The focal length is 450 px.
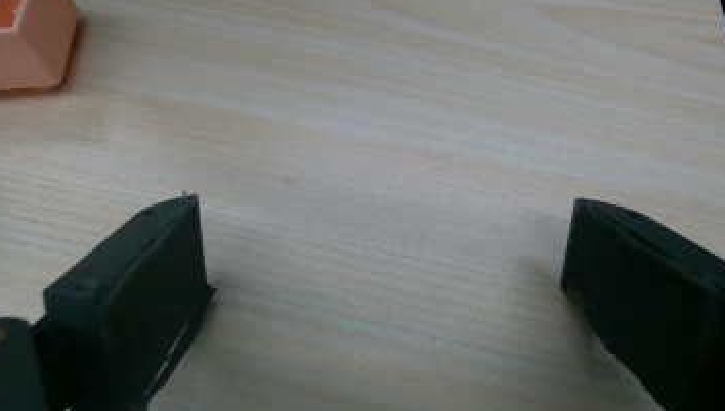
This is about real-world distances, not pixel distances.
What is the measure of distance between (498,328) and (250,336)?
54 mm

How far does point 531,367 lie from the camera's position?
0.096m

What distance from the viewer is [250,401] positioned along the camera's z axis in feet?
0.296

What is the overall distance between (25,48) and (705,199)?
0.585ft

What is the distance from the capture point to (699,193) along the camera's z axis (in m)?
0.117

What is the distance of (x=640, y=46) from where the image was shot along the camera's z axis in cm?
14.2

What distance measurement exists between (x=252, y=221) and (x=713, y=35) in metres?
0.156

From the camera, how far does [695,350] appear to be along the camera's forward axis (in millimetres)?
64

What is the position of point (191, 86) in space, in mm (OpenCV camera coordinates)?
(-51, -35, 128)

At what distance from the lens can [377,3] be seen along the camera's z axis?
0.483ft

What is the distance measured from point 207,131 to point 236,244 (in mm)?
35

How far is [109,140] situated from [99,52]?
0.116 ft

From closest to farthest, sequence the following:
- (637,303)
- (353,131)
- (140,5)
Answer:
1. (637,303)
2. (353,131)
3. (140,5)

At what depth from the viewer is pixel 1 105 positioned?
122mm

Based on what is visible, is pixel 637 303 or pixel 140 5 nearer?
pixel 637 303

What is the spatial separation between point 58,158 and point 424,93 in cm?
10.3

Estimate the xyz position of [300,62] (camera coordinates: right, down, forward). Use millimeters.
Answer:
(-19, -44, 133)

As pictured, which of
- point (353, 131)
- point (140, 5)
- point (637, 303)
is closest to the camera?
point (637, 303)

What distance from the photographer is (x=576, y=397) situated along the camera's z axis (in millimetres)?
94

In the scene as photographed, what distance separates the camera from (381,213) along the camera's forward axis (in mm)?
111

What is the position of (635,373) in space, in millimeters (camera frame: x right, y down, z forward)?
(45, 27, 75)

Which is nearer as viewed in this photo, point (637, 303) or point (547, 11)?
point (637, 303)
